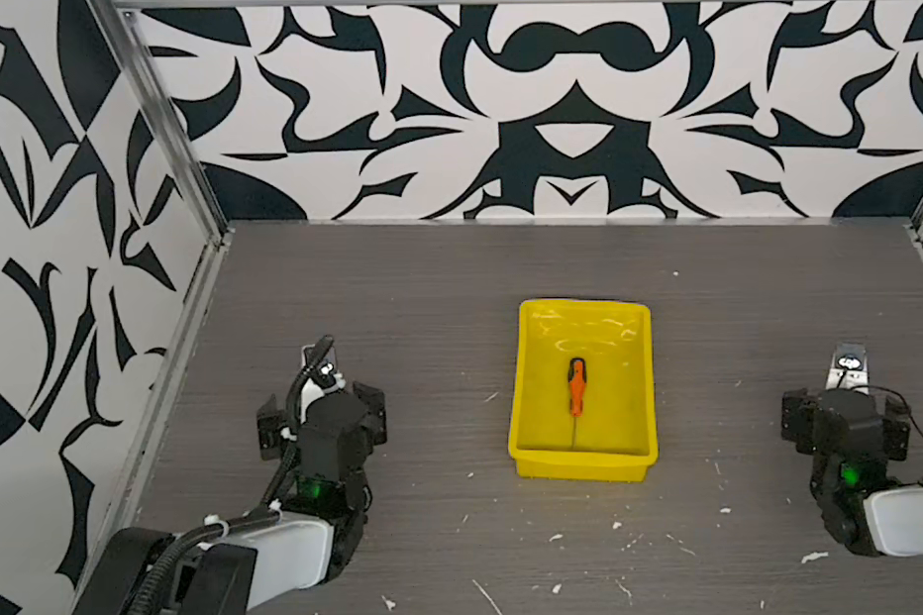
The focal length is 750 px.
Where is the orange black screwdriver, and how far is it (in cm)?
(577, 370), 102.7 cm
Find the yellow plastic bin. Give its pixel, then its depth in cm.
(612, 437), 99.0 cm
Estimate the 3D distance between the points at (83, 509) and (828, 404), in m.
0.90
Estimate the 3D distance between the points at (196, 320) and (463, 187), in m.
0.47
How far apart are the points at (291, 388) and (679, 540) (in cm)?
50.2
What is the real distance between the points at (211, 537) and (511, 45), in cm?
76.2
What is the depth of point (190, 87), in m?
1.08
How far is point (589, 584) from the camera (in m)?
0.87
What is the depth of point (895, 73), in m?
1.07
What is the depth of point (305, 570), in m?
0.64
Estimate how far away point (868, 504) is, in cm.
69.1
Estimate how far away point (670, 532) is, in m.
0.91
